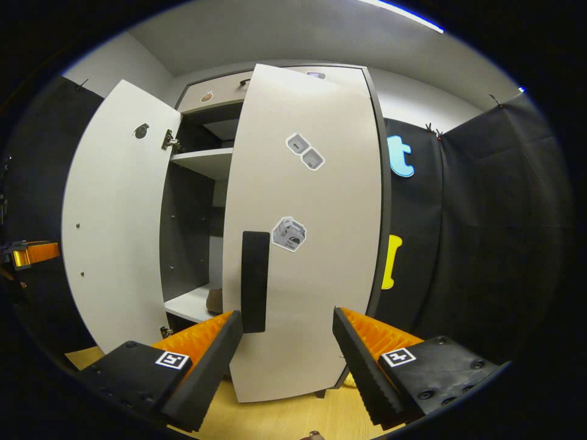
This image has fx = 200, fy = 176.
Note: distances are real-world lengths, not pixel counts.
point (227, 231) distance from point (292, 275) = 135 mm
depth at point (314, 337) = 317 mm
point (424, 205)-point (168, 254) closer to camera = point (168, 254)
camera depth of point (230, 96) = 398 mm
